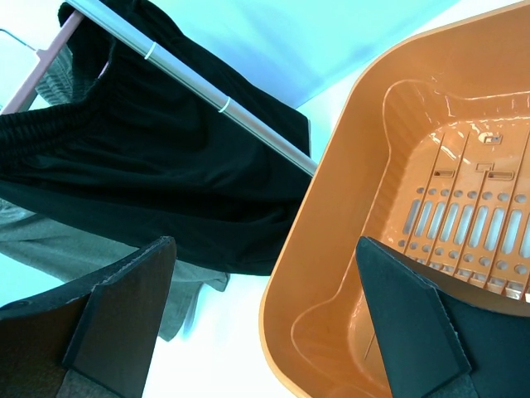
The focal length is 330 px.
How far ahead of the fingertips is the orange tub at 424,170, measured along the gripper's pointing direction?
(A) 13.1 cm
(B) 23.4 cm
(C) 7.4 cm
B
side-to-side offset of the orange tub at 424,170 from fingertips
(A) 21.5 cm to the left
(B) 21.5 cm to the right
B
